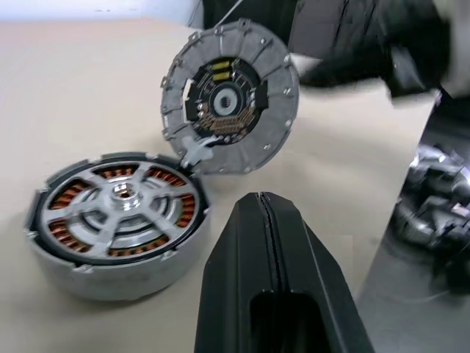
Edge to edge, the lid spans 3.5 in.
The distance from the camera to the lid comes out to 7.2 in.
